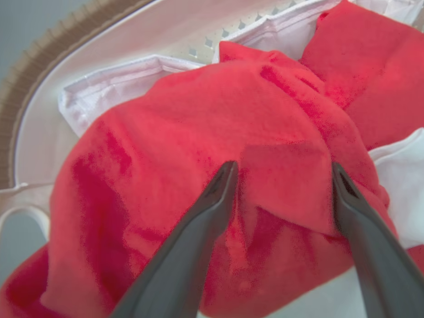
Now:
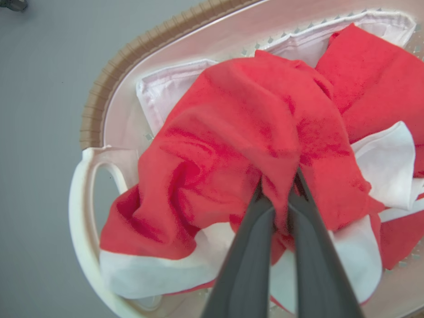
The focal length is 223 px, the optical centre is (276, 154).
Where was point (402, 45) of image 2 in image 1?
[410, 24]
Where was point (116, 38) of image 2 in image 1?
hidden
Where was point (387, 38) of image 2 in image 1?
[390, 16]
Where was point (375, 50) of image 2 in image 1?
[376, 31]
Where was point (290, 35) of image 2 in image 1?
[267, 18]
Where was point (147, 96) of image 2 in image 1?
[75, 111]
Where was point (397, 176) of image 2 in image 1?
[419, 197]
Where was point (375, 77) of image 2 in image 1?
[379, 65]
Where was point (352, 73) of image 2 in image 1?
[348, 62]
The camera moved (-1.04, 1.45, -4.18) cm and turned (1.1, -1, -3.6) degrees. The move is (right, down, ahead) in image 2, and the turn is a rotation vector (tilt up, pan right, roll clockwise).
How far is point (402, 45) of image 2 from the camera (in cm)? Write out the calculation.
In image 1: (410, 24)
Lens distortion: small
With the camera's turn undone = (410, 24) rotated by (-1.1, 1, 3.6) degrees = (422, 37)
Disparity in x = 422 − 402 = 20 px
Pixels from centre = 422 − 276 = 146 px
Depth = (focal length × move right − pixels from centre × move ahead) / disparity = (223 × (-1.04) − 146 × (-4.18)) / 20 = (-231.92 − (-610.28)) / 20 = 378.36 / 20 = 18.9 cm
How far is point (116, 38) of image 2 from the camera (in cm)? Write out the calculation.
In image 1: hidden, so can't triangulate
Depth ≈ 31.1 cm
